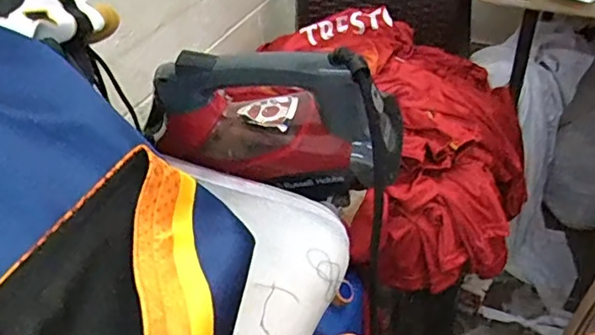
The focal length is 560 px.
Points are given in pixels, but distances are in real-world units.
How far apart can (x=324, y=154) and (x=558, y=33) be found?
837 millimetres

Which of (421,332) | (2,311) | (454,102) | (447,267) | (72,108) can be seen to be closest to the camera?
(2,311)

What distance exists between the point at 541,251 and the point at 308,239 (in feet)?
3.383

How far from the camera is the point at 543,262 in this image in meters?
1.296

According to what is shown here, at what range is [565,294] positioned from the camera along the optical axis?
1.263 m

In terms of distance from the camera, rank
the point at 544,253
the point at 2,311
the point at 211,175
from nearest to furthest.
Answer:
the point at 2,311 → the point at 211,175 → the point at 544,253

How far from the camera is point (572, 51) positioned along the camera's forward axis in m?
1.150

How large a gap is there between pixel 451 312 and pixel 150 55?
81.2cm

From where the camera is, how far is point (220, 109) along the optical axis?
566 millimetres

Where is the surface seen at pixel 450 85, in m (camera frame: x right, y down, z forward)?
(0.276, -0.148, 1.006)

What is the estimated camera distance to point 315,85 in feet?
1.634

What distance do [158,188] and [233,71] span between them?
0.245 m

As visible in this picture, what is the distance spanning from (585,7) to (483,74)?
0.747 feet

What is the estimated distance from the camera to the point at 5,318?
0.739 ft

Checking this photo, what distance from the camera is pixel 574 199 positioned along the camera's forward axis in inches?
54.15

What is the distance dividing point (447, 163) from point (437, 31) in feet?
1.298

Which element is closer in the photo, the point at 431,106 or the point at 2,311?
the point at 2,311

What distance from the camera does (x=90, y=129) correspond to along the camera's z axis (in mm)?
304

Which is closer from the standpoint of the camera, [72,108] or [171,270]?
[171,270]

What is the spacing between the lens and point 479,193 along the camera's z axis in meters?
0.904

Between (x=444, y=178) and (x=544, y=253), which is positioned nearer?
(x=444, y=178)

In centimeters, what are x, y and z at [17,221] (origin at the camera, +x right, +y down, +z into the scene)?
(-12.8, 2.5, 25.4)

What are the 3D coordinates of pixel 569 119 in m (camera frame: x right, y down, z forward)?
(0.708, -0.124, 1.451)
